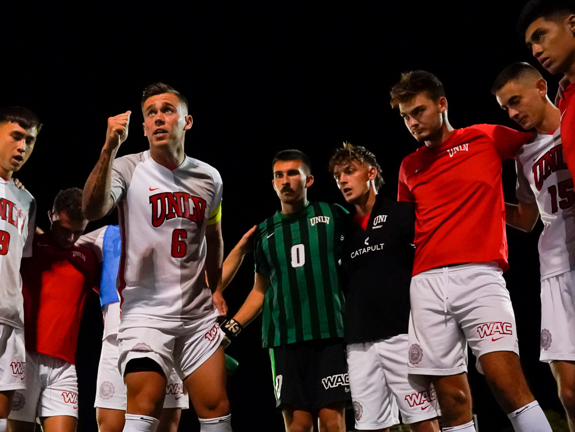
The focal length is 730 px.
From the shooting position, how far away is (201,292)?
15.6 feet

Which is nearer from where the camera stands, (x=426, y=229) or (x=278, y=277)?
(x=426, y=229)

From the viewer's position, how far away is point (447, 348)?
5.03 meters

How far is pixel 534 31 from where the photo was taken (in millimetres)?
4733

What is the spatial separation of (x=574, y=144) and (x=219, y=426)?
2603 mm

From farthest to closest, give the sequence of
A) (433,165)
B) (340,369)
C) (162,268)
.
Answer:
(340,369)
(433,165)
(162,268)

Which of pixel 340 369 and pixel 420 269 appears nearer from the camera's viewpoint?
pixel 420 269

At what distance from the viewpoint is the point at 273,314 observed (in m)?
6.99

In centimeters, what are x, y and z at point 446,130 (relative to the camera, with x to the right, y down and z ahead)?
(117, -63, 584)

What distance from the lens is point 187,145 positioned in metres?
25.6

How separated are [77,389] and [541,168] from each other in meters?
3.98

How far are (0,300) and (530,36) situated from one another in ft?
13.0

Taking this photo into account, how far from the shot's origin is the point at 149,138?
4982mm

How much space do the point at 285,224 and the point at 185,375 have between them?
2.76 meters

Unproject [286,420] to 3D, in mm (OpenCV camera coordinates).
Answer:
(-14, 1883, 6716)

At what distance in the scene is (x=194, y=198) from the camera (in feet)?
16.3

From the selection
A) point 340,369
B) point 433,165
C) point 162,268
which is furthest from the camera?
point 340,369

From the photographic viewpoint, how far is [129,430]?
158 inches

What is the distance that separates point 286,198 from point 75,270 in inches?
83.4

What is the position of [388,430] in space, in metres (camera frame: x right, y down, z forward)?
(0.86, 1.86, 6.44)

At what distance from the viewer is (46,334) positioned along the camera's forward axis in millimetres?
6060

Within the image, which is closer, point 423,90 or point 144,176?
point 144,176

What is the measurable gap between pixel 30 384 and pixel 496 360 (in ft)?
11.9
